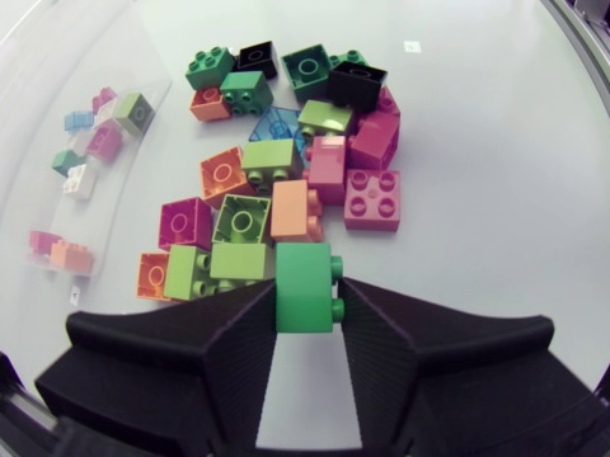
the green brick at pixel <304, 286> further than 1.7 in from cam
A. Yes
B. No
A
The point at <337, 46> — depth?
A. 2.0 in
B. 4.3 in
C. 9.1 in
C
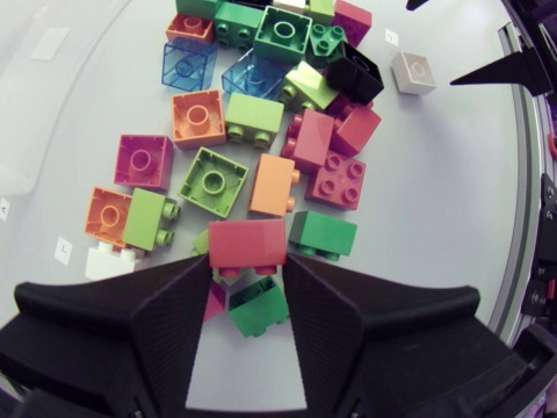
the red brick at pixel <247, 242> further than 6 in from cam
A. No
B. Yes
A
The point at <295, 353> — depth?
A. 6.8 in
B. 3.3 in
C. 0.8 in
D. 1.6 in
A
